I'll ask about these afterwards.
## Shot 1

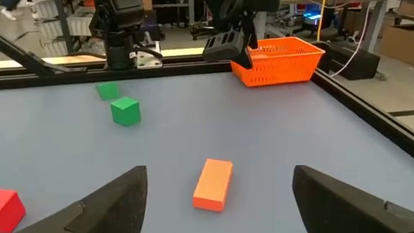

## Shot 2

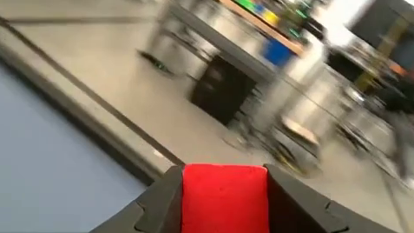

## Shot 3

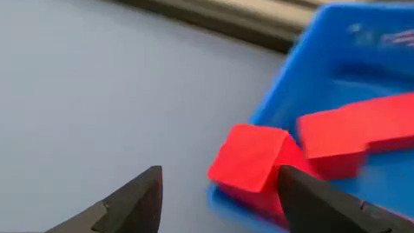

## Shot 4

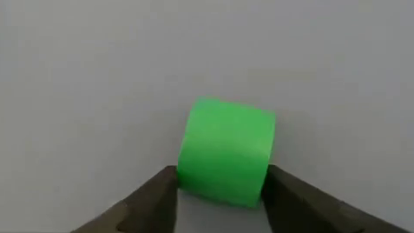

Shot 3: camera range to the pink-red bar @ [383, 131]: 0.16 meters.
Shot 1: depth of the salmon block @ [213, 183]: 0.28 meters.
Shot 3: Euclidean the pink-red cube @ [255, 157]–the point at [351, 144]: 0.06 meters.
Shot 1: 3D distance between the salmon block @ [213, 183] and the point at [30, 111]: 0.34 meters.
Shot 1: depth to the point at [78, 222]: 0.06 meters.
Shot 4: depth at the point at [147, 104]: 0.12 meters.
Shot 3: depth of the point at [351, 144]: 0.14 meters.
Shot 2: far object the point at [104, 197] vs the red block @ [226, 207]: The point at [104, 197].
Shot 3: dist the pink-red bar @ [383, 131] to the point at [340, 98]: 0.04 meters.
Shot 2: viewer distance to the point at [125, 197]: 0.31 meters.
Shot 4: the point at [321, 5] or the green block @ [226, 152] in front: The green block @ [226, 152].
